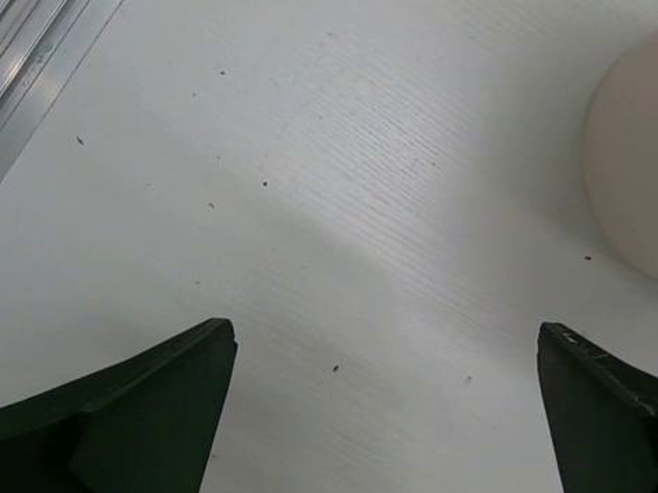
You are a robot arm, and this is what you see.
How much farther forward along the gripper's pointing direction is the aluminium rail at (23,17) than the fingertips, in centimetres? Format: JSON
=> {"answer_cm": 20.4}
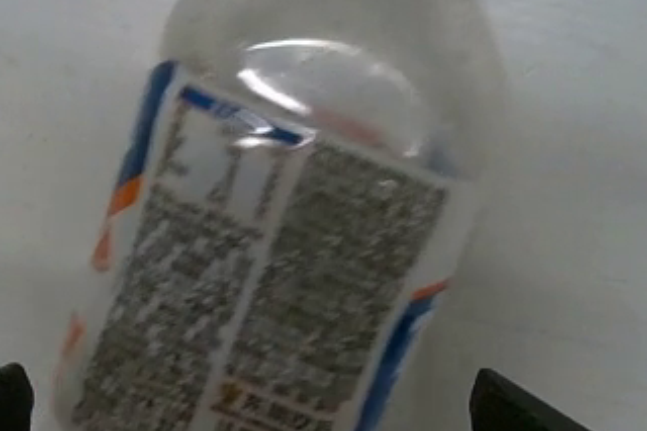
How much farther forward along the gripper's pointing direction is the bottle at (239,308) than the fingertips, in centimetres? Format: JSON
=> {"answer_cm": 0.5}
